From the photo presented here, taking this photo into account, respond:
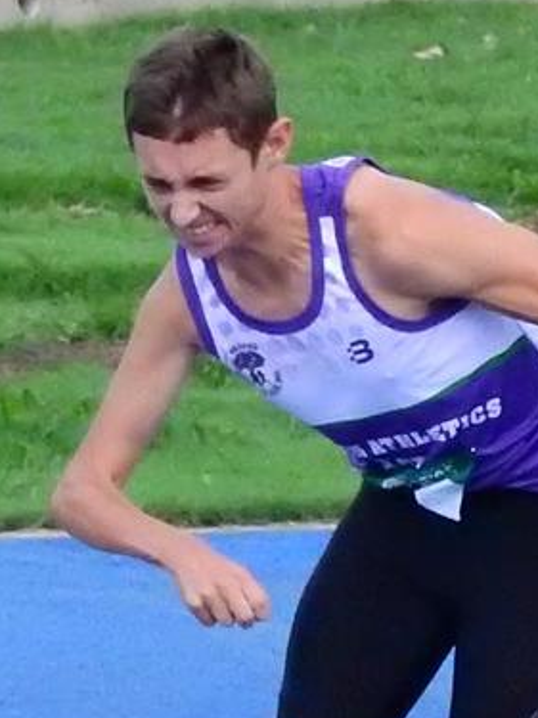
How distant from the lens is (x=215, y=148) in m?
11.0

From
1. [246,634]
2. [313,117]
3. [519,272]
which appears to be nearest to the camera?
[519,272]

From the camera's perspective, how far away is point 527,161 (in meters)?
40.0

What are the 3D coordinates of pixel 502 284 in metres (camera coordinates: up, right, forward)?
(0.11, 0.36, 11.30)

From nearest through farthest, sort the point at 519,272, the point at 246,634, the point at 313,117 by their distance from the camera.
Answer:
the point at 519,272 → the point at 246,634 → the point at 313,117

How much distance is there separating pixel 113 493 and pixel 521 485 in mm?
695

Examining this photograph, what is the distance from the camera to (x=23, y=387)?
104 feet

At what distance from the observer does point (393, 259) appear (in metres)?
11.3

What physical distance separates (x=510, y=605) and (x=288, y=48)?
32502 mm

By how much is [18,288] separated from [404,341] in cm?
2338

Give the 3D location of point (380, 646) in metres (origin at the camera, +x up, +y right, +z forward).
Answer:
(-0.47, 0.18, 11.96)

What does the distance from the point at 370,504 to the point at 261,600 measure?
1468mm

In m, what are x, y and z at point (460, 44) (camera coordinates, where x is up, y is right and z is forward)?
(1.92, 1.17, 45.17)

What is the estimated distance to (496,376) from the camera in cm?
1174

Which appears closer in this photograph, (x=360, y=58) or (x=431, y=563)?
(x=431, y=563)

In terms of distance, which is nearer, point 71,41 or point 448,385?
point 448,385

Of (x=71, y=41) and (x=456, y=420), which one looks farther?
(x=71, y=41)

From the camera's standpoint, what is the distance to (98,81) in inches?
1677

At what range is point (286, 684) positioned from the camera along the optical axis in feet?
39.7

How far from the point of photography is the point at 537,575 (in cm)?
1197

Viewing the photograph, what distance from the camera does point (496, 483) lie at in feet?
39.1

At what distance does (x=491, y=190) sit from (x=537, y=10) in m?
8.15

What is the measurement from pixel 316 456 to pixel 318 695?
57.1 ft
